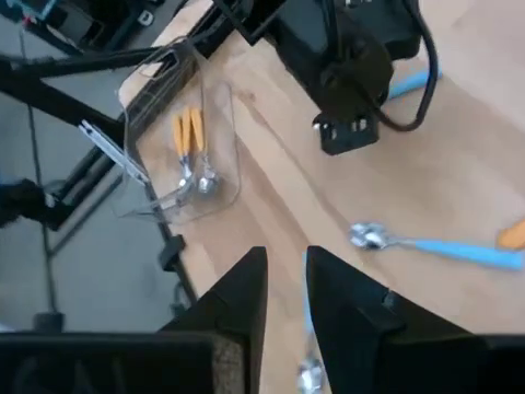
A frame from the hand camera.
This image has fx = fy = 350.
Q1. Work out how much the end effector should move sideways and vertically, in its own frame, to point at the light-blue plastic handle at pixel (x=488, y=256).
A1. right by 8.0 inches and down by 4.0 inches

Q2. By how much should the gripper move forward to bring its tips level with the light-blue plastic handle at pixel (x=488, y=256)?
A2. 7.2 inches

